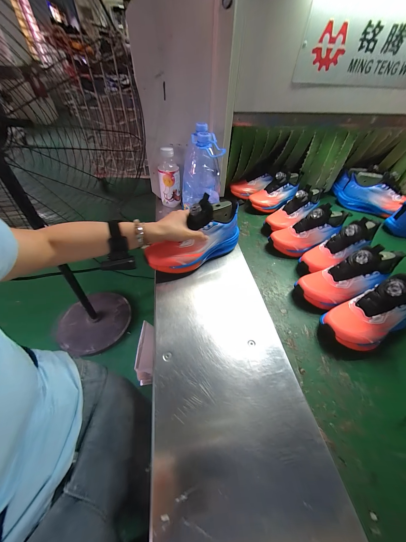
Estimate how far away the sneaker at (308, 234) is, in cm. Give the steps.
Edge pixels: (278, 252), (347, 212)
True size across the line of sight ≈ 23.2 cm
Size in pixels = sqrt((347 - 278)^2 + (252 - 212)^2) = 80 px
Focal length ≈ 200 px
Distance = focal length * true size / size in pixels = 200 * 23.2 / 80 = 58.0 cm
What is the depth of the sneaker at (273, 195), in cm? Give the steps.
Edge pixels: (255, 209), (298, 173)
True size across the line of sight ≈ 21.1 cm
Size in pixels = sqrt((298 - 255)^2 + (209 - 173)^2) = 56 px
Distance = focal length * true size / size in pixels = 200 * 21.1 / 56 = 75.4 cm
